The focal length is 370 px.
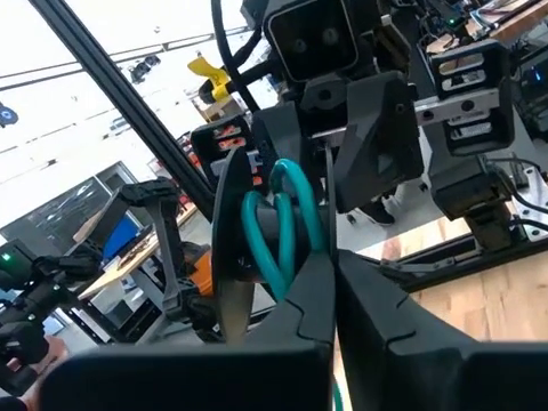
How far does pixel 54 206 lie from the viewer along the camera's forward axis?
4.46 m

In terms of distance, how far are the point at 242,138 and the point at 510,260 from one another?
0.44 m

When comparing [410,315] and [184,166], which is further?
[184,166]

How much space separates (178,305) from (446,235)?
53.0 cm

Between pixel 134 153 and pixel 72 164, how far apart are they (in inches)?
29.92

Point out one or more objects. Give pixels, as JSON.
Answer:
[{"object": "ring", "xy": [283, 222]}]

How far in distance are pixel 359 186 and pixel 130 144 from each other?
17.611ft

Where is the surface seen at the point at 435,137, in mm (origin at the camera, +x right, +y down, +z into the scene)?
(218, -92, 482)

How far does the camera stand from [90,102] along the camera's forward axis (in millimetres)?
4842

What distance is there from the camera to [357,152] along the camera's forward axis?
15.7 centimetres

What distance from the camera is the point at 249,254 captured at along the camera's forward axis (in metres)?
0.12

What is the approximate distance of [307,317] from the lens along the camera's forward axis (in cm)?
6.5

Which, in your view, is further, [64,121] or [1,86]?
[64,121]

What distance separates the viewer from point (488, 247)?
0.49 meters

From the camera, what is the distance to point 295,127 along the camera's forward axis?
0.628 ft

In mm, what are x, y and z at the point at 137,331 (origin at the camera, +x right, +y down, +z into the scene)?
(-1198, 1112, 3338)

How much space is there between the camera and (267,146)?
20.5 centimetres

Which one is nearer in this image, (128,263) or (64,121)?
(128,263)
